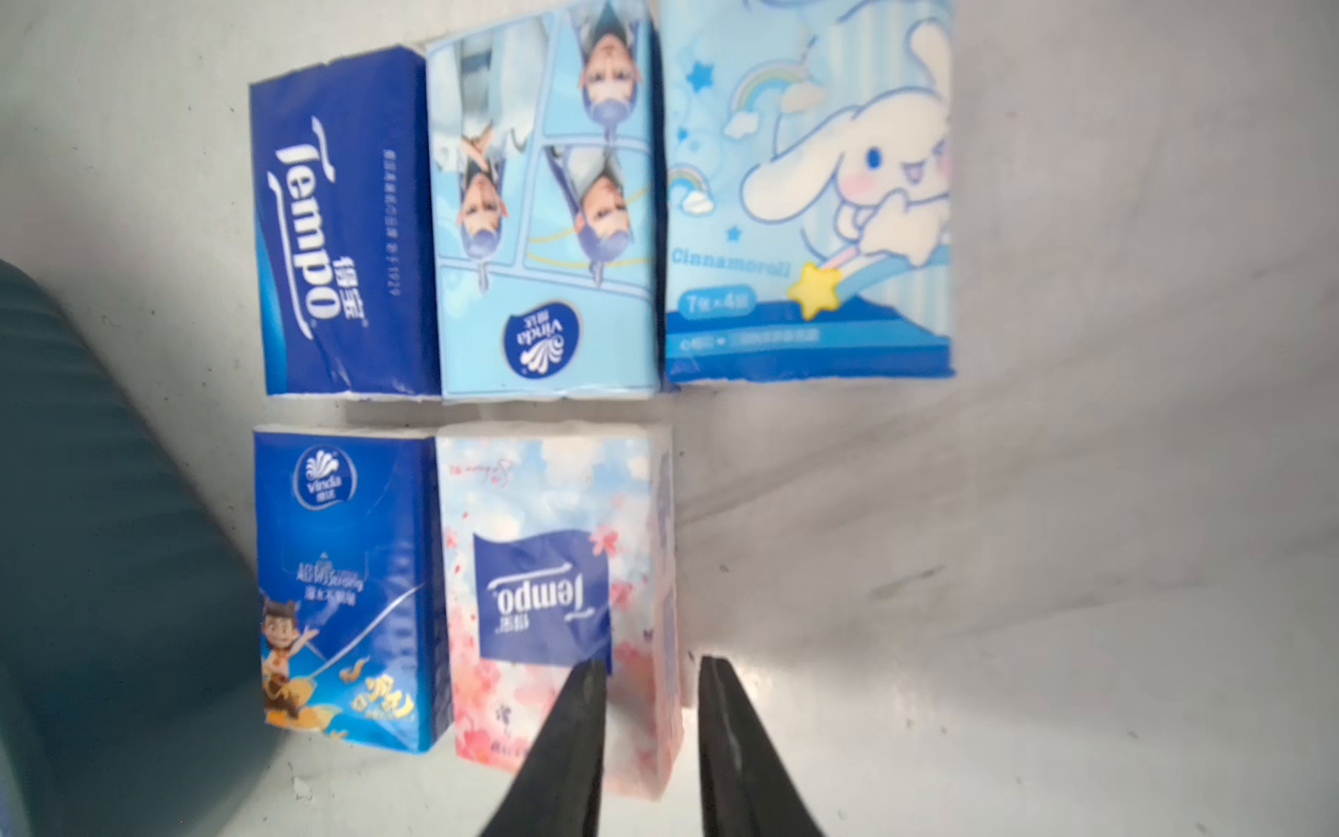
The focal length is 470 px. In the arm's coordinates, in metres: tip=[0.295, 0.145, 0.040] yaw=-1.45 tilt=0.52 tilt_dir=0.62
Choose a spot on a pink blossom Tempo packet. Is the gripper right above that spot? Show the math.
Pink blossom Tempo packet: pixel (551, 578)
Spot straight below the gripper: (653, 684)
Gap right in the image ≈ -0.023 m
Gap up in the image ≈ 0.019 m
Image right, in the arm's axes = (cos(yaw), sin(yaw)) = (cos(-1.45), sin(-1.45)) = (0.121, -0.993)
Image up, in the arm's axes = (-sin(yaw), cos(yaw)) = (0.993, 0.121)
Move = gap right * image right + gap up * image up = -0.023 * (0.121, -0.993) + 0.019 * (0.993, 0.121) = (0.016, 0.025) m
Goal = tip + move = (0.295, 0.145) + (0.016, 0.025) = (0.311, 0.170) m
Distance to move = sqrt(0.016^2 + 0.025^2) = 0.030 m
Lined up (within 0.02 m)? 0.030 >= 0.02, so no
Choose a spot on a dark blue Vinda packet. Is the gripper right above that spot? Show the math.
Dark blue Vinda packet: pixel (348, 578)
Spot straight below the gripper: (653, 684)
Gap right in the image ≈ -0.077 m
Gap up in the image ≈ 0.013 m
Image right, in the arm's axes = (cos(yaw), sin(yaw)) = (cos(-1.45), sin(-1.45)) = (0.121, -0.993)
Image up, in the arm's axes = (-sin(yaw), cos(yaw)) = (0.993, 0.121)
Move = gap right * image right + gap up * image up = -0.077 * (0.121, -0.993) + 0.013 * (0.993, 0.121) = (0.004, 0.078) m
Goal = tip + move = (0.295, 0.145) + (0.004, 0.078) = (0.299, 0.223) m
Distance to move = sqrt(0.004^2 + 0.078^2) = 0.078 m
Lined up (within 0.02 m)? 0.078 >= 0.02, so no
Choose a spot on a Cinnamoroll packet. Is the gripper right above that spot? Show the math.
Cinnamoroll packet: pixel (804, 194)
Spot straight below the gripper: (653, 684)
Gap right in the image ≈ 0.028 m
Gap up in the image ≈ 0.087 m
Image right, in the arm's axes = (cos(yaw), sin(yaw)) = (cos(-1.45), sin(-1.45)) = (0.121, -0.993)
Image up, in the arm's axes = (-sin(yaw), cos(yaw)) = (0.993, 0.121)
Move = gap right * image right + gap up * image up = 0.028 * (0.121, -0.993) + 0.087 * (0.993, 0.121) = (0.090, -0.017) m
Goal = tip + move = (0.295, 0.145) + (0.090, -0.017) = (0.385, 0.128) m
Distance to move = sqrt(0.090^2 + (-0.017)^2) = 0.092 m
Lined up (within 0.02 m)? 0.092 >= 0.02, so no
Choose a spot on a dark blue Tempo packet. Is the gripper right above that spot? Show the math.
Dark blue Tempo packet: pixel (341, 224)
Spot straight below the gripper: (653, 684)
Gap right in the image ≈ -0.072 m
Gap up in the image ≈ 0.091 m
Image right, in the arm's axes = (cos(yaw), sin(yaw)) = (cos(-1.45), sin(-1.45)) = (0.121, -0.993)
Image up, in the arm's axes = (-sin(yaw), cos(yaw)) = (0.993, 0.121)
Move = gap right * image right + gap up * image up = -0.072 * (0.121, -0.993) + 0.091 * (0.993, 0.121) = (0.082, 0.083) m
Goal = tip + move = (0.295, 0.145) + (0.082, 0.083) = (0.377, 0.228) m
Distance to move = sqrt(0.082^2 + 0.083^2) = 0.117 m
Lined up (within 0.02 m)? 0.117 >= 0.02, so no
